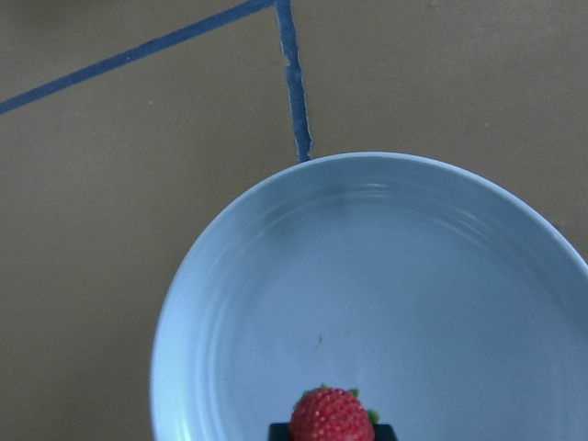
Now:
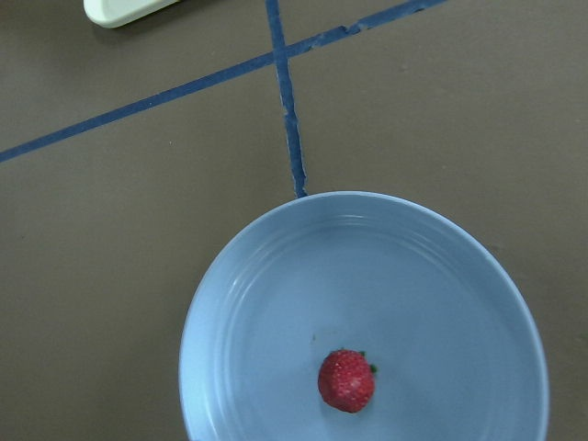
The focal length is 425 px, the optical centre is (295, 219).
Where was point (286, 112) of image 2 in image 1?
[288, 63]
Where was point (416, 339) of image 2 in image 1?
[452, 343]
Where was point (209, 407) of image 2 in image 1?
[188, 423]
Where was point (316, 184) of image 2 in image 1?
[324, 148]
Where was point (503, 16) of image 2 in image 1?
out of view
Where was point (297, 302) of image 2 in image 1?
[299, 295]
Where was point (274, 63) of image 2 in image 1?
[274, 5]
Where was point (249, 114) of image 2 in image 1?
[243, 66]
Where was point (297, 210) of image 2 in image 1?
[300, 178]
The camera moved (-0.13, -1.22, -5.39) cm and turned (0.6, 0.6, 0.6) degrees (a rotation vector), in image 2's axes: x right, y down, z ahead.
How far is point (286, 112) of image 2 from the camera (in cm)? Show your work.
Match in image 1: (288, 63)
Lens distortion: small
With the camera's turn undone = (288, 63) rotated by (-0.6, -0.6, -0.6) degrees = (282, 68)
Shift in y = 68 - 112 = -44 px
Pixels from centre = 68 - 219 = -151 px
Depth = (focal length * move down - pixels from centre * move ahead) / shift = (425 * (-1.22) - (-151) * (-5.39)) / (-44) = (-518.5 - 813.89) / (-44) = -1332.39 / (-44) = 30.3 cm
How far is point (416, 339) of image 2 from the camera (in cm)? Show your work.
Match in image 1: (452, 343)
Lens distortion: small
With the camera's turn undone = (452, 343) rotated by (-0.6, -0.6, -0.6) degrees = (449, 346)
Shift in x = 449 - 416 = 33 px
Pixels from centre = 449 - 295 = 154 px
Depth = (focal length * move right - pixels from centre * move ahead) / shift = (425 * (-0.13) - 154 * (-5.39)) / 33 = (-55.25 - (-830.06)) / 33 = 774.81 / 33 = 23.5 cm
